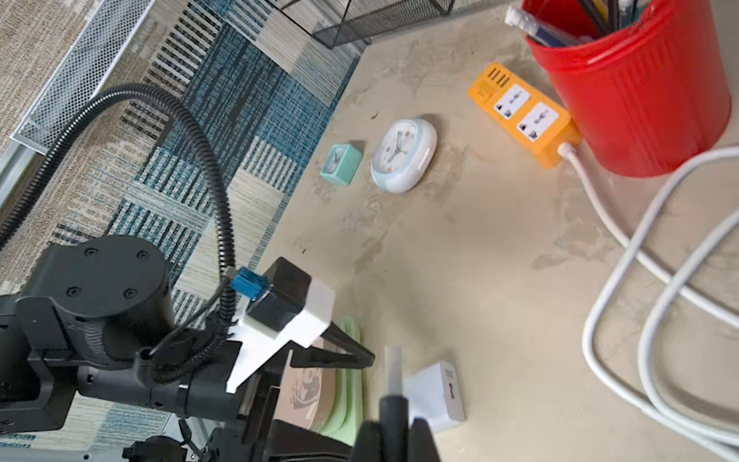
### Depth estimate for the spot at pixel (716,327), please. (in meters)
Approx. 0.247 meters.

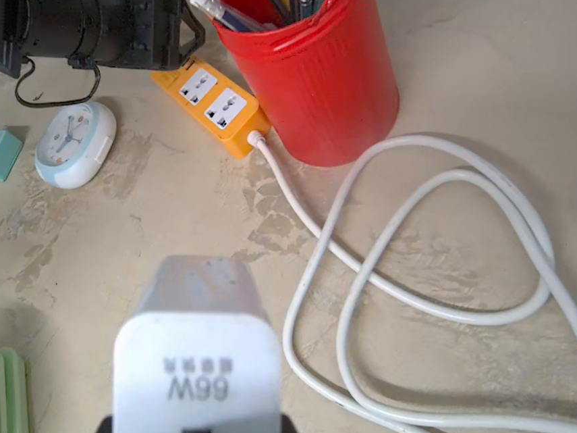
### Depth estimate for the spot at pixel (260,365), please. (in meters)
Approx. 0.077 meters.

